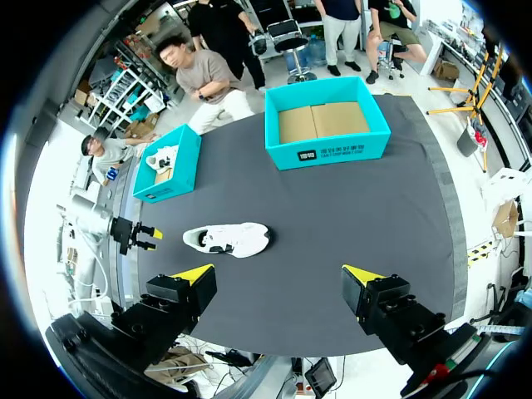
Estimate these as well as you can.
**I'm wondering whether the sneaker is less wide than 37 mm. Return a boolean.**
False

**How far apart are the sneaker at (227,239) and the cloth at (332,217) in real space, point to point, in mm? Tell me briefly.**
332 mm or so.

**Please report the distance between the lens and the sneaker. Use mm. Tell me briefly.**
I'd say 517 mm.

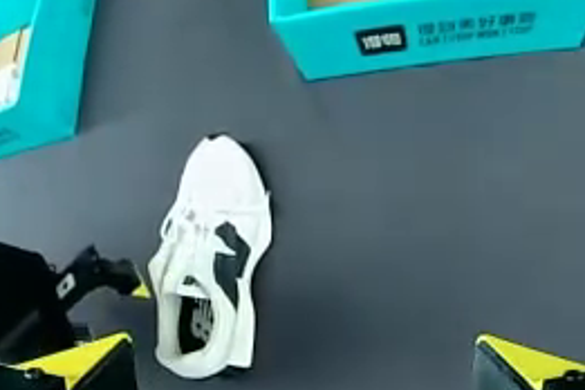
**I'm wondering whether the shoe is less wide than 60 mm. Return a boolean.**
False

**Please report the distance between the lens and the shoe. Use mm. Tell me briefly.**
I'd say 497 mm.

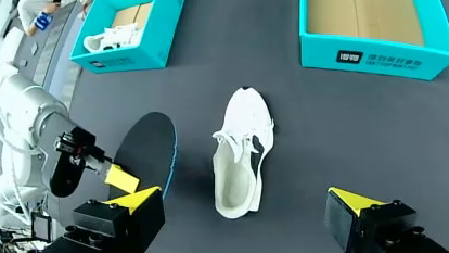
**Please report the distance between the lens and the shoe. Use mm. Tell me briefly.**
I'd say 404 mm.

